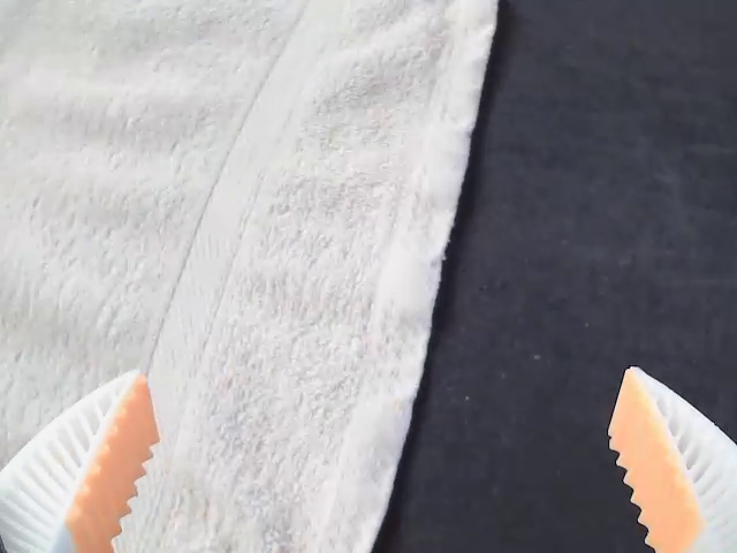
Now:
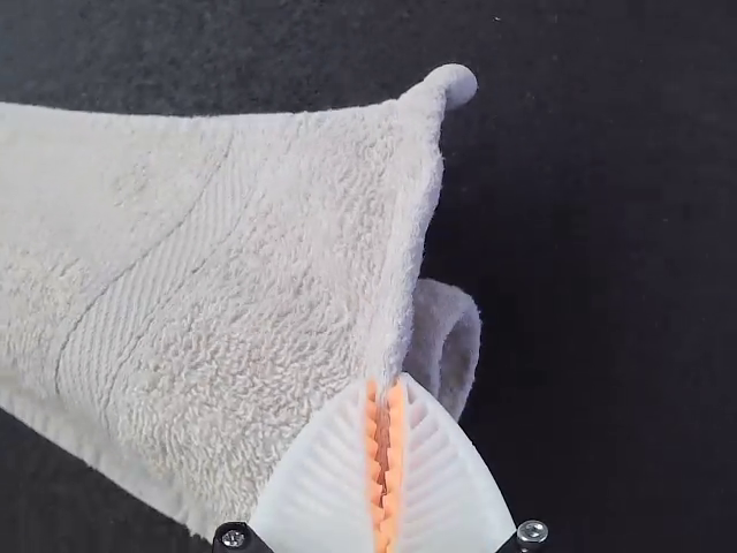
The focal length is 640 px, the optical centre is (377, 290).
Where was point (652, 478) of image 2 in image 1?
out of view
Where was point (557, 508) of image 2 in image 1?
out of view
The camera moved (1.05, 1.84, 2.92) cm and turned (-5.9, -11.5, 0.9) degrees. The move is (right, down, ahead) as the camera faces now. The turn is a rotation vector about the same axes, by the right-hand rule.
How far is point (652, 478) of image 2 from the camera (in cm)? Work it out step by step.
In image 1: out of view, so can't triangulate
Estimated depth ≈ 14.2 cm
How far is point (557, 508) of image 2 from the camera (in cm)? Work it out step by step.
In image 1: out of view, so can't triangulate
Estimated depth ≈ 14.6 cm
